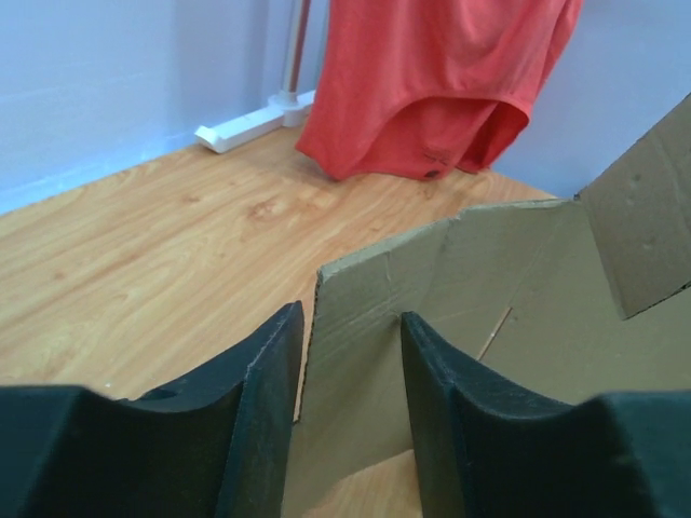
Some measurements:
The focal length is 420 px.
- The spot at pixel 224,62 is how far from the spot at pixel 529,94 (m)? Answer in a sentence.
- The 3D distance between the spot at pixel 529,94 and the spot at pixel 224,62 comes to 0.405 meters.
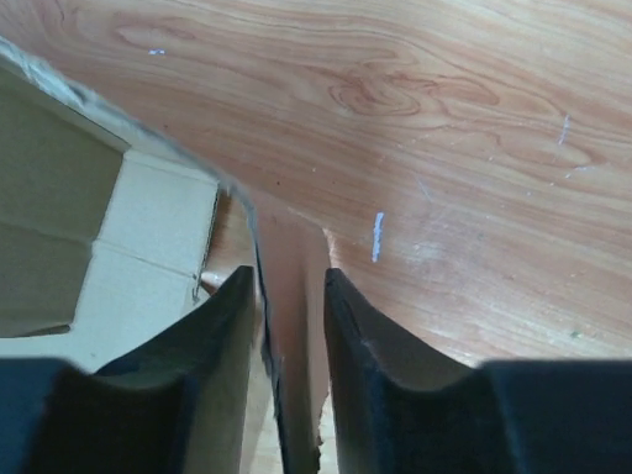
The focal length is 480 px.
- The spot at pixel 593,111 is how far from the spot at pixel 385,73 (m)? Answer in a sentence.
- The 3D distance between the spot at pixel 385,73 and the spot at pixel 593,111 comes to 0.100 meters.
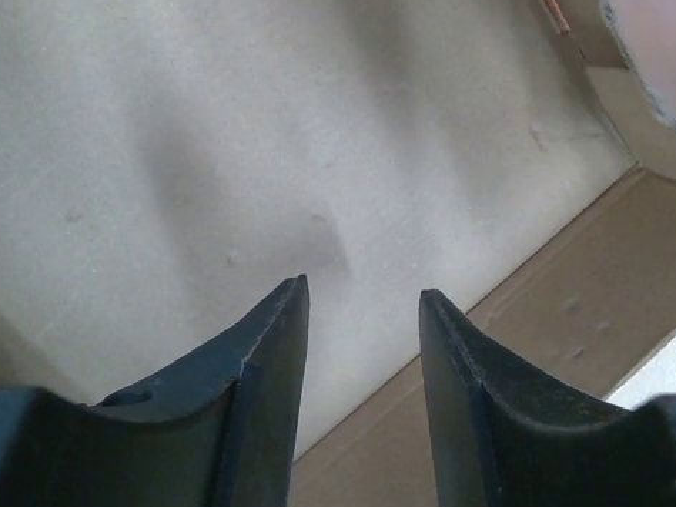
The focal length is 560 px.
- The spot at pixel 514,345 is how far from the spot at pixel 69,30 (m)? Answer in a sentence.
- The 3D distance between the spot at pixel 69,30 and the spot at pixel 514,345 comes to 0.163 meters.
